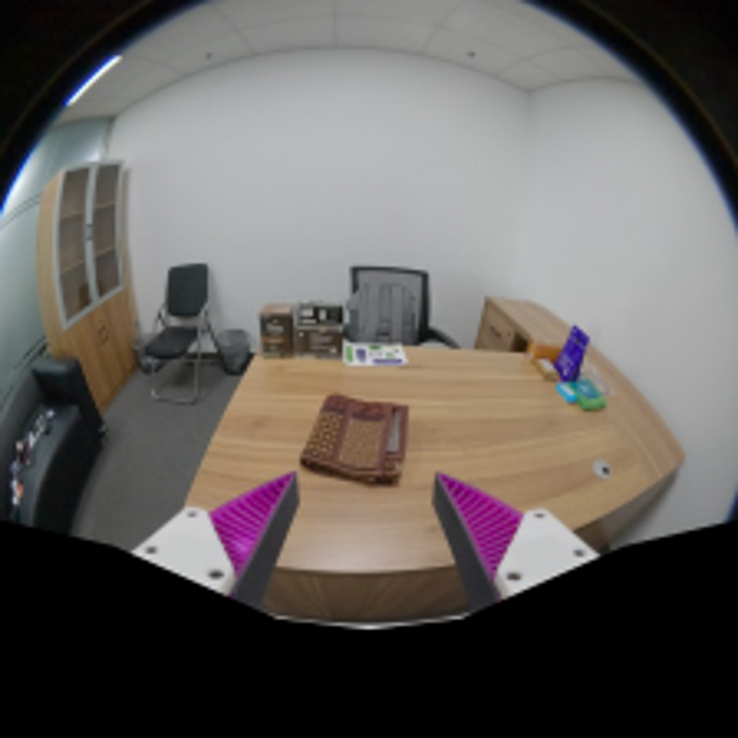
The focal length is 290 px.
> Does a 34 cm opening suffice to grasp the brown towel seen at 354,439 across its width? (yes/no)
Yes.
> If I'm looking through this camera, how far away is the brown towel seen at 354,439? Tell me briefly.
55.7 cm from the camera.
